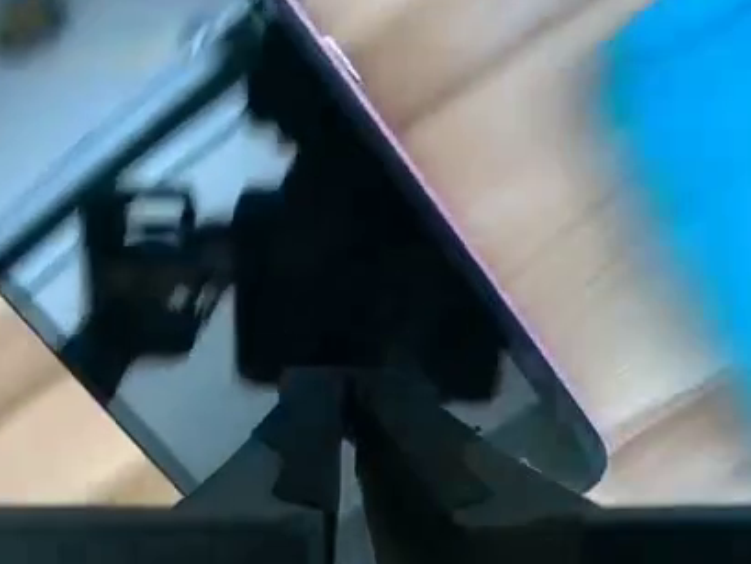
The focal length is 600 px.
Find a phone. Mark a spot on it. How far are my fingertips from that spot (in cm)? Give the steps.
Where the fingertips would meet: at (350, 392), depth ≈ 11.0 cm
Phone: at (111, 109), depth ≈ 11.1 cm
Ahead = object depth - fingertip depth = 11.1 - 11.0 = 0.1 cm
Right of the fingertips ≈ -4.5 cm
Down from the fingertips ≈ -5.3 cm
Total distance = √(ahead² + right² + down²) = √(0.1² + (-4.5)² + (-5.3)²) = 7.0 cm
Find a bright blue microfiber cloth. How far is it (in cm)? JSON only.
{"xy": [742, 87], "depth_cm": 10.1}
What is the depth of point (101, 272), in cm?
11.9
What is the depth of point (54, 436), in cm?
13.2
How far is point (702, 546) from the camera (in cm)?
3.5
